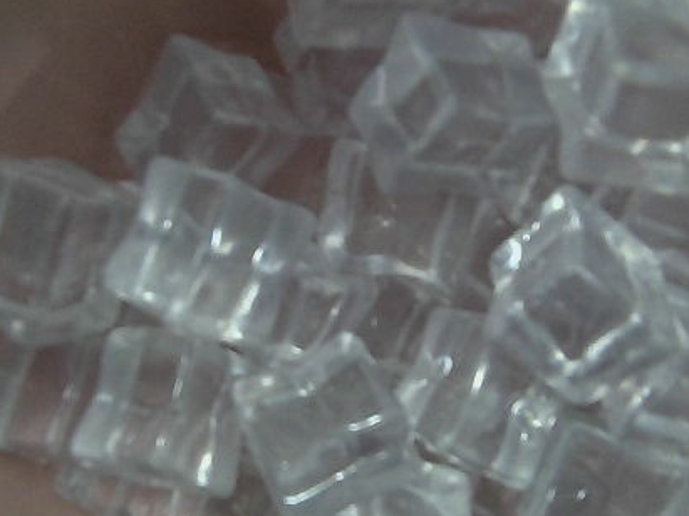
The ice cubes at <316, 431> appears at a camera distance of 5.0 in.
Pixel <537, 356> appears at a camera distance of 4.7 in.
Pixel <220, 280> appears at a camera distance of 5.0 in.
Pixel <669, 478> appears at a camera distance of 4.9 in.
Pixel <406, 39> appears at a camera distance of 4.5 in.
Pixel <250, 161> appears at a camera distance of 5.1 in.
